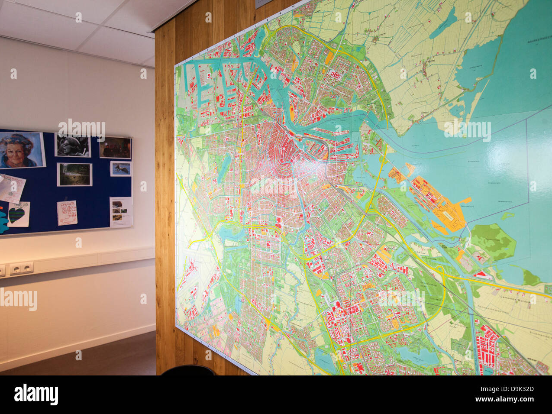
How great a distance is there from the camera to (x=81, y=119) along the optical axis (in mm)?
3317

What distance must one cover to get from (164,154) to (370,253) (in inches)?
74.5

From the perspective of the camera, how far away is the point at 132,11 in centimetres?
239

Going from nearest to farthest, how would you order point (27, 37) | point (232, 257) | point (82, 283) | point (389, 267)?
point (389, 267)
point (232, 257)
point (27, 37)
point (82, 283)

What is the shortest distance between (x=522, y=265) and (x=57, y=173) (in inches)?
146

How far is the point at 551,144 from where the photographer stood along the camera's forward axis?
33.7 inches

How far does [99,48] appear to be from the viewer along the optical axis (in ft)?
10.4

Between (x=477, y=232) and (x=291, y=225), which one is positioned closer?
(x=477, y=232)

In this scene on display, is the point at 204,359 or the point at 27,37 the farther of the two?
the point at 27,37

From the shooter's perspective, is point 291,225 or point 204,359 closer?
point 291,225

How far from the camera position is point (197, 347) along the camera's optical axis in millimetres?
2174

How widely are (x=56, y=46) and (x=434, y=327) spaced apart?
389cm

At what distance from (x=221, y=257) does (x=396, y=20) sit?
1483 mm

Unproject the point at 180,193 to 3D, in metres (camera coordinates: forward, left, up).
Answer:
(2.29, 0.69, 0.10)

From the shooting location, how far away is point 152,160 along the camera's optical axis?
3.84 m

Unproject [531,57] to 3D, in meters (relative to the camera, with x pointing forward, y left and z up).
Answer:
(0.88, -0.71, 0.41)

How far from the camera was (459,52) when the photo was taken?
100 cm

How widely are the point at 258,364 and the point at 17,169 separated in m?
2.90

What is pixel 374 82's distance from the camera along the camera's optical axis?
3.94 ft

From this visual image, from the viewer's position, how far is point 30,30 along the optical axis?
2.73 meters

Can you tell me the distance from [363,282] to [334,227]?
0.83ft

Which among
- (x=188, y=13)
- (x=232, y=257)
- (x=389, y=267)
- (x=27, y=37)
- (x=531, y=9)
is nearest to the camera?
(x=531, y=9)

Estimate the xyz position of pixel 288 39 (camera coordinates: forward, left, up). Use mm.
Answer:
(1508, -57, 799)
